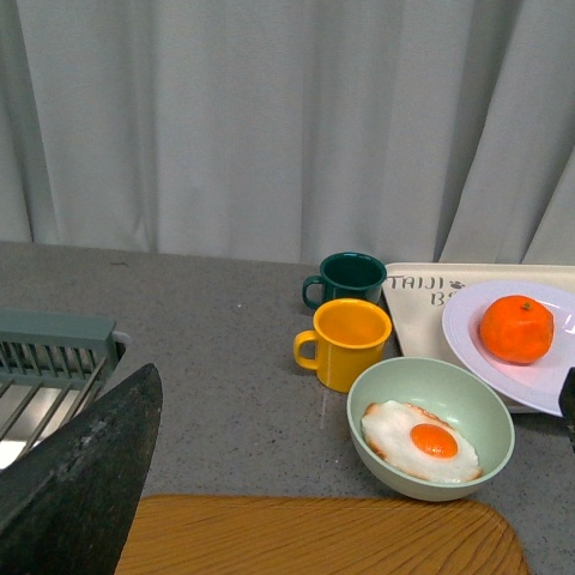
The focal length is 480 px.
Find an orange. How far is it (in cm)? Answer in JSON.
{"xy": [518, 324], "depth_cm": 49.3}
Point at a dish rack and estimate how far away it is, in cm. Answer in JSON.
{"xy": [14, 371], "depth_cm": 54.5}
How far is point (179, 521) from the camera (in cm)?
34.2
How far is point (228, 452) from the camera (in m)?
0.41
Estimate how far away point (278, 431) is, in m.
0.43
